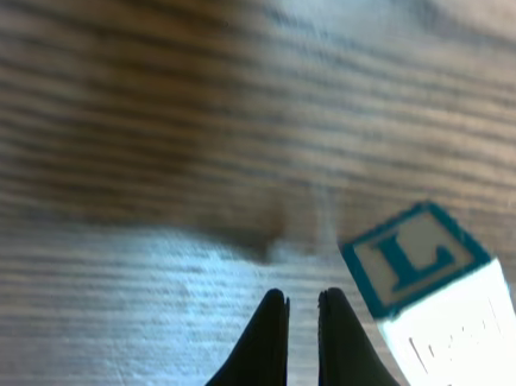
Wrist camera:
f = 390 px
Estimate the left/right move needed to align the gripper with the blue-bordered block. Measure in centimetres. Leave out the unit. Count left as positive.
-3.0
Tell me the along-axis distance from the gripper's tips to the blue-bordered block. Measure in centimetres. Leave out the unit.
0.6
